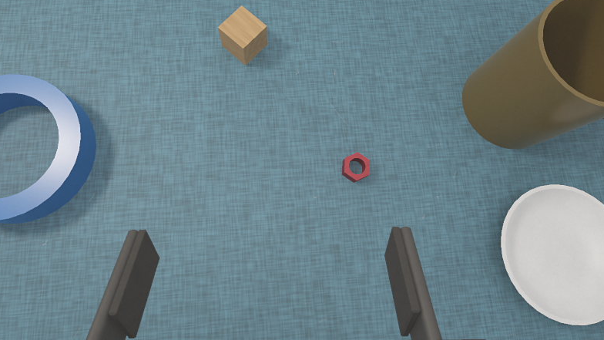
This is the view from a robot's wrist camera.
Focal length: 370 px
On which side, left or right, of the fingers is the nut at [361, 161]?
Right
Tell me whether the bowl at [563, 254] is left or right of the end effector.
Right
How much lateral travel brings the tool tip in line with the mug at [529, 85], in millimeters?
158 millimeters to the right
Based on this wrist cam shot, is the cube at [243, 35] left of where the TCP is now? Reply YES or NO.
YES
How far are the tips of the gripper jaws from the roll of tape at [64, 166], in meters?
0.198 meters
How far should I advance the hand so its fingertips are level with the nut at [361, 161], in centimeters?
13.3 centimeters
